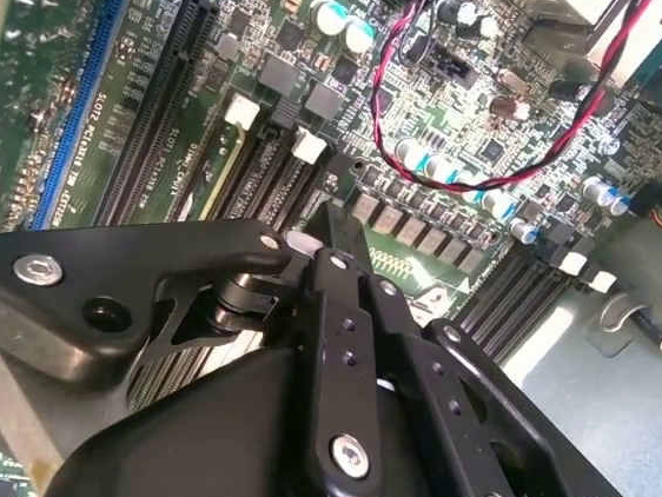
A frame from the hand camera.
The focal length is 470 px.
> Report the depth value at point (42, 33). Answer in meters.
0.072 m
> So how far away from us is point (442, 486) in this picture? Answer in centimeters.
6.9 cm
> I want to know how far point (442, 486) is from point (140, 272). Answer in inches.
2.3 in
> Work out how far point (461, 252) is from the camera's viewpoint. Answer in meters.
0.173 m
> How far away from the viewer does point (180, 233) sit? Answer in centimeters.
9.5 cm
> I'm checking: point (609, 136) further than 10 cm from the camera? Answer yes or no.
yes
